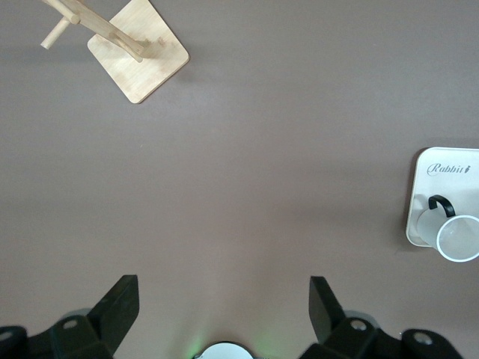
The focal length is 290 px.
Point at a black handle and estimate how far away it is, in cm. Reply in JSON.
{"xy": [435, 198], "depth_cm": 58.2}
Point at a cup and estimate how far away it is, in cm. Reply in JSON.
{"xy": [451, 233], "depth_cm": 63.9}
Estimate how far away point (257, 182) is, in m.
0.646
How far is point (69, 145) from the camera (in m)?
0.656
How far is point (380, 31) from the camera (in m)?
0.575
